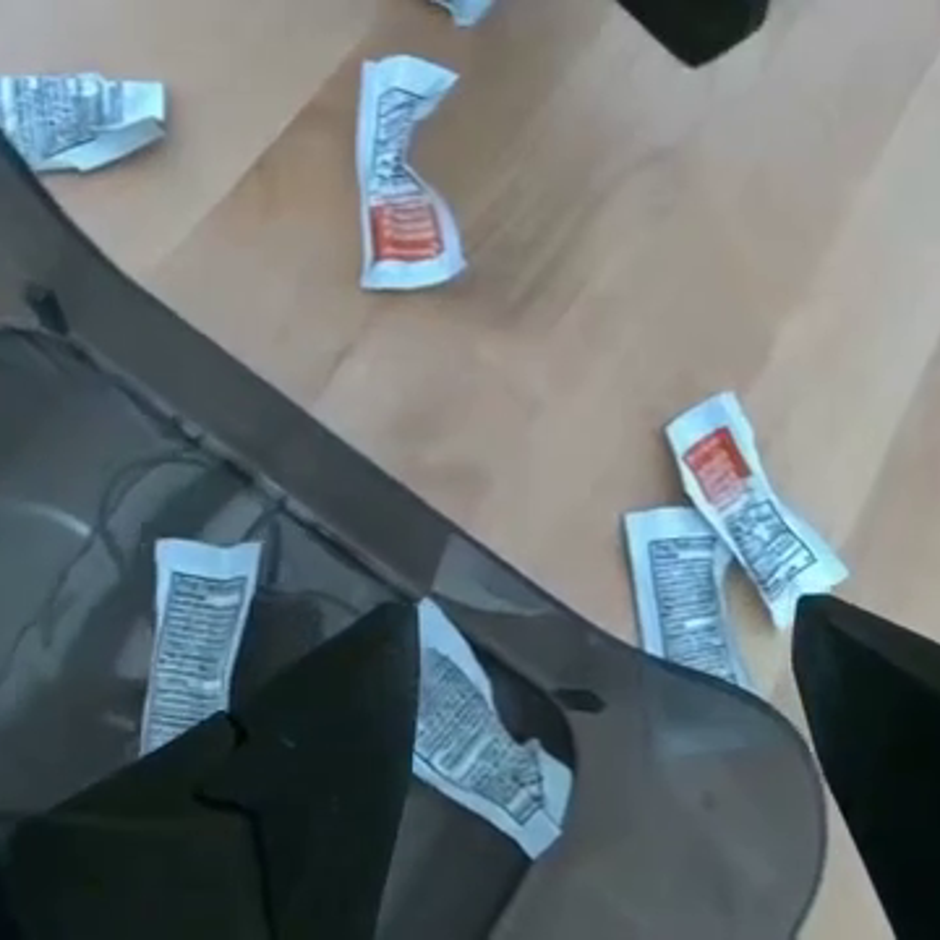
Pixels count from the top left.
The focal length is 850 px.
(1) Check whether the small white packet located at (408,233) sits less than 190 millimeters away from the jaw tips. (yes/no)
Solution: yes
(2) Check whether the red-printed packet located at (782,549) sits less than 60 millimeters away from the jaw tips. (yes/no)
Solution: no
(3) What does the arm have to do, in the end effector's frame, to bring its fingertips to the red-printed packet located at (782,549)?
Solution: 59 millimeters to the right, 40 millimeters down and 111 millimeters forward
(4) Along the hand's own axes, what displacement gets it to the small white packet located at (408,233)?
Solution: 40 millimeters to the left, 41 millimeters up and 124 millimeters forward
